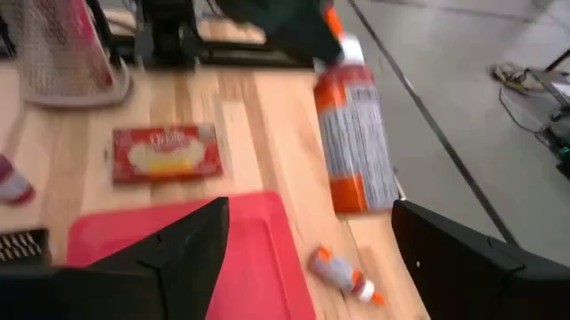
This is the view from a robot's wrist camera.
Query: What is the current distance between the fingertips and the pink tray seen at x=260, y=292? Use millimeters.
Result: 329 mm
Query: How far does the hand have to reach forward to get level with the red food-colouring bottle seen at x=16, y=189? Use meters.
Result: 0.230 m
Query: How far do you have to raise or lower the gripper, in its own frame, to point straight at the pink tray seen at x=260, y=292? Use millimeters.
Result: down: 248 mm
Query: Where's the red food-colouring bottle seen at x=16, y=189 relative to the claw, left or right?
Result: left
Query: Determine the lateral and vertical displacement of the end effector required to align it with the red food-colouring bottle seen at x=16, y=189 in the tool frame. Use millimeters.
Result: left: 352 mm / down: 103 mm
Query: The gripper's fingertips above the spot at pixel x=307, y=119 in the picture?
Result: no
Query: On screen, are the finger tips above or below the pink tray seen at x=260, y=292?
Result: above
